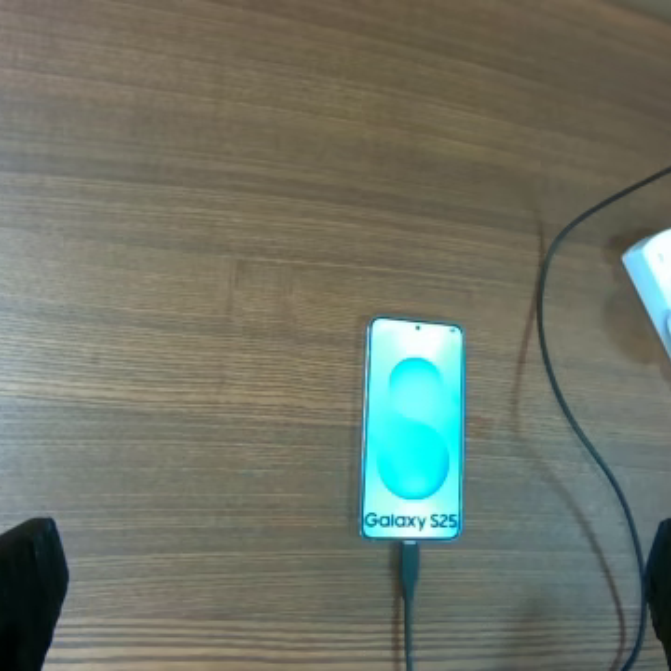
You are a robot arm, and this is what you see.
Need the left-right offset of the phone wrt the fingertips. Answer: Right 0.034 metres
